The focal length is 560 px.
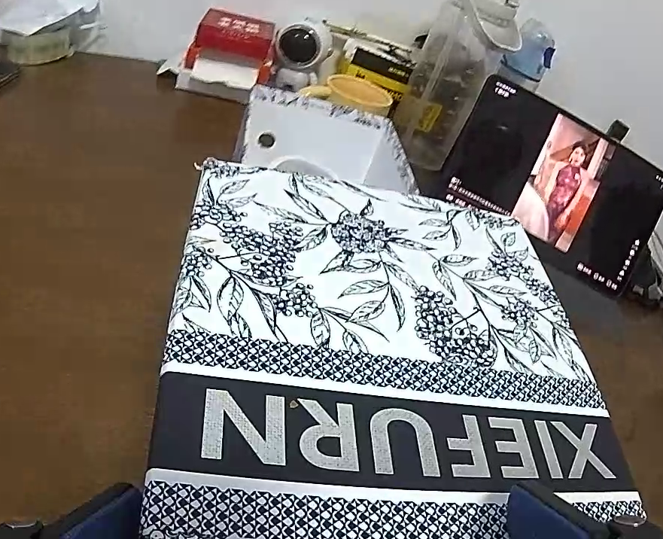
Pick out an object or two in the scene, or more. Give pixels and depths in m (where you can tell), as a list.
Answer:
- tablet (558, 186): 0.660 m
- open white box (320, 137)

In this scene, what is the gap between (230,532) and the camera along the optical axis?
118 mm

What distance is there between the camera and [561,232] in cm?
67.0

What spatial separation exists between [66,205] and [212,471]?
43.2cm

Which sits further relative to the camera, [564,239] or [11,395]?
[564,239]

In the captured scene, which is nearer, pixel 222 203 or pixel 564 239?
pixel 222 203

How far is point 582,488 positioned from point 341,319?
91 millimetres

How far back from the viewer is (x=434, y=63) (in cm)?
71.7

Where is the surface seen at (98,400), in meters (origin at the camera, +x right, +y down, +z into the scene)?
(-0.156, 0.084, 0.346)

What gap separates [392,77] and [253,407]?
693mm

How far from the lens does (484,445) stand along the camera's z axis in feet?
0.497

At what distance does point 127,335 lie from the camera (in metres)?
0.394

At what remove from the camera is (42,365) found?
0.349 metres

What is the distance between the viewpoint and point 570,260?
0.674m

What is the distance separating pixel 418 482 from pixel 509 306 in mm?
87

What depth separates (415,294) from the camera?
0.633ft

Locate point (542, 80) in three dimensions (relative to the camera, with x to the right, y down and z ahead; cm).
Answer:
(34.3, -31.9, 84.3)

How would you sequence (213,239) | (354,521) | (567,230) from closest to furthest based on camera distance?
(354,521) → (213,239) → (567,230)
